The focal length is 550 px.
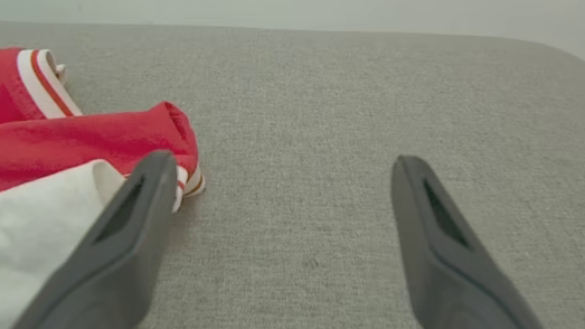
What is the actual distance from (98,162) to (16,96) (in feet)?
0.367

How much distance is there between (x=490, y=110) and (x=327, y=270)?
0.631 ft

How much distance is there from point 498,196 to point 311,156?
0.099 metres

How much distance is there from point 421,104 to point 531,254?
0.435ft

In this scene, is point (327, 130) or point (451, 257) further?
point (327, 130)

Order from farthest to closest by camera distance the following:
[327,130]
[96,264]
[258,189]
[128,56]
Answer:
[128,56]
[327,130]
[258,189]
[96,264]

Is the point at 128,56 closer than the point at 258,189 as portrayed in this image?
No

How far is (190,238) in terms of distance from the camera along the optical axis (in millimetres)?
244

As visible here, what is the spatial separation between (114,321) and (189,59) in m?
0.320

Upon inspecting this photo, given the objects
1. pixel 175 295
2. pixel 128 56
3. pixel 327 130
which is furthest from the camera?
pixel 128 56

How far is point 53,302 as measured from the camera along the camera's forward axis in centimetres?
7.6

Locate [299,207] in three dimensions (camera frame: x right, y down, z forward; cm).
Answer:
(0.3, 2.0, 26.6)

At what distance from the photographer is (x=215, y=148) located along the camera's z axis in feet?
0.971

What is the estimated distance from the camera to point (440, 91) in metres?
0.383

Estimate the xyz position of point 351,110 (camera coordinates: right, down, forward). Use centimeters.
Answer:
(3.7, -3.4, 34.5)

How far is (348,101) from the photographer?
1.156ft

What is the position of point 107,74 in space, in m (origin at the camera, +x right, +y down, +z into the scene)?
(-0.122, -0.059, 0.356)

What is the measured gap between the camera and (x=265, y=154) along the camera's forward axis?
0.968ft

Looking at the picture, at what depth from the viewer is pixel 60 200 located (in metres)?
0.183

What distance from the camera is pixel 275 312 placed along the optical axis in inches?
8.76

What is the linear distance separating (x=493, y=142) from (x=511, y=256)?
0.317ft

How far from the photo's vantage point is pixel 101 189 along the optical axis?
187mm

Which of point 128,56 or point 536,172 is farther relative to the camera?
point 128,56
